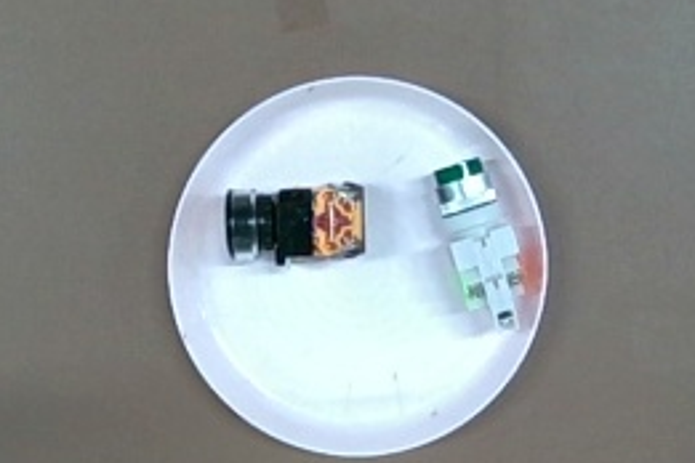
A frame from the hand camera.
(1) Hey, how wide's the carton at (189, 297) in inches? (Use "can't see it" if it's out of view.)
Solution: can't see it
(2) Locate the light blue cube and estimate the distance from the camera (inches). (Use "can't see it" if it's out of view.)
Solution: can't see it
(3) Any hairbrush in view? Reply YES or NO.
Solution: NO
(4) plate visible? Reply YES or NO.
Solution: YES
